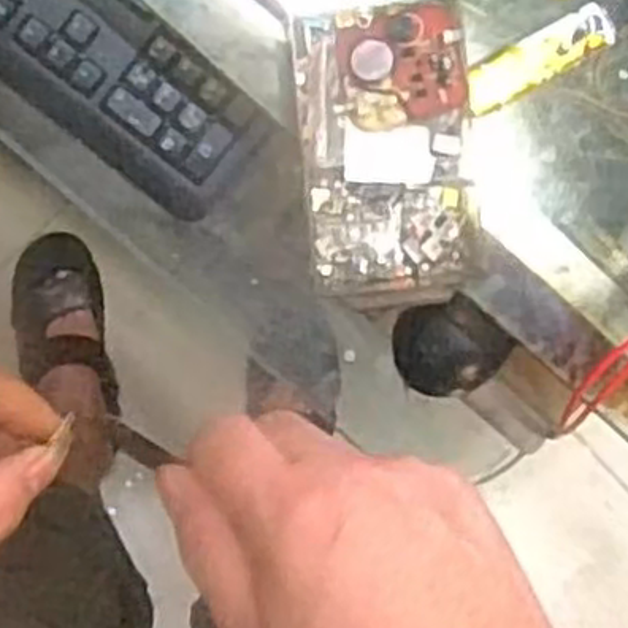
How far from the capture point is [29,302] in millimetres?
1288

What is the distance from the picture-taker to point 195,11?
0.517m

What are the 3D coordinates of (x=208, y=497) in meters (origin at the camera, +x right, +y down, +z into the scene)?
(-0.035, 0.060, 0.362)

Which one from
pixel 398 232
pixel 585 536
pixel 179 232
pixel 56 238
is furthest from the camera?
pixel 585 536

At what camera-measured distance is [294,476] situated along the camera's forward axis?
1.151ft

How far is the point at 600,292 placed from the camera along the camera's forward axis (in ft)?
1.853

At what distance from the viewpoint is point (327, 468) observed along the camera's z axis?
0.357 metres

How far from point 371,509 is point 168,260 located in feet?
1.158

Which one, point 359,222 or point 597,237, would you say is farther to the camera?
point 597,237

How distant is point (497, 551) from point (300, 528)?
0.071 metres

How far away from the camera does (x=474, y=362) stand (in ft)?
2.186

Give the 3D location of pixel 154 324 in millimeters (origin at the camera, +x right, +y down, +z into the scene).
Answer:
(-207, 12, 1397)

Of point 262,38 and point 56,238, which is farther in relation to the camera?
point 56,238

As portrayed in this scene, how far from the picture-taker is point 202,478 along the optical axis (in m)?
0.362

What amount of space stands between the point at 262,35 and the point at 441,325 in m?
0.219

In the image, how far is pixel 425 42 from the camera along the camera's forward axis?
1.603 ft

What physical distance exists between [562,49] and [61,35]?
0.948ft

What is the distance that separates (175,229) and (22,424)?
0.302 meters

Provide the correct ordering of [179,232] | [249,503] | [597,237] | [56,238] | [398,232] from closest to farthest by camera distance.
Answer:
[249,503]
[398,232]
[597,237]
[179,232]
[56,238]

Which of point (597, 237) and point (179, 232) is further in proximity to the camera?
point (179, 232)

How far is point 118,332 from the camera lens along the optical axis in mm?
1386

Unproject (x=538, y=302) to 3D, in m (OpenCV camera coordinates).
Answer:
(0.116, -0.007, 0.555)

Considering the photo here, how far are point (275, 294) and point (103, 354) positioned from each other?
70.4 cm
